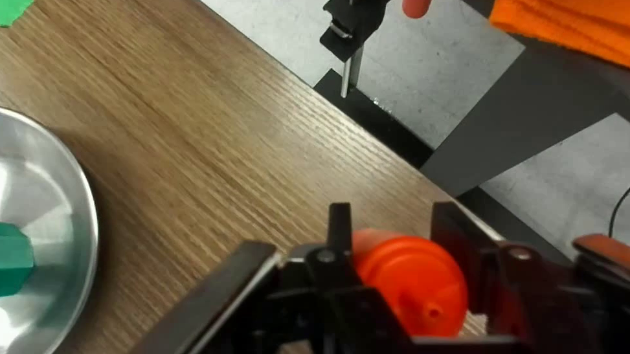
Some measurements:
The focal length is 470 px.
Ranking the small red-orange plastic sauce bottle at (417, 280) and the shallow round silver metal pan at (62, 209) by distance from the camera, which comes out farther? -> Out of the small red-orange plastic sauce bottle at (417, 280) and the shallow round silver metal pan at (62, 209), the one further from the camera is the shallow round silver metal pan.
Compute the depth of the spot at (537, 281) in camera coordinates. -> The photo places the spot at (537, 281) at a depth of 0.109 metres.
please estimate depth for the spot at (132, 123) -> The spot at (132, 123) lies at roughly 0.257 metres from the camera.
